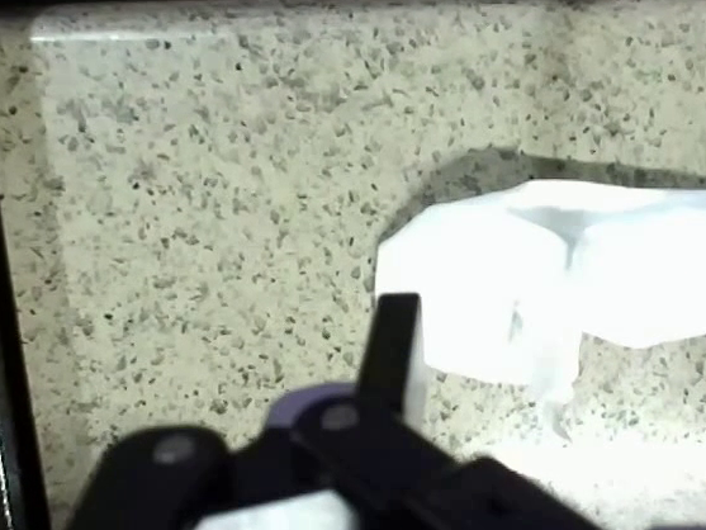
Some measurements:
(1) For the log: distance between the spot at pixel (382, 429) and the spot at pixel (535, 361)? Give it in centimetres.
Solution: ~23.2 centimetres
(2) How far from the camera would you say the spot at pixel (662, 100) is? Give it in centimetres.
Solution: ~31.8 centimetres
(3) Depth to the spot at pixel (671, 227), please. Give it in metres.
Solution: ~0.313 metres
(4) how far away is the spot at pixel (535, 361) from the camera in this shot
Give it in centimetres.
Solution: ~33.9 centimetres
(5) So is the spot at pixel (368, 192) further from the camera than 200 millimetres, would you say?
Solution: yes
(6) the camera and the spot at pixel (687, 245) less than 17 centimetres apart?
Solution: no
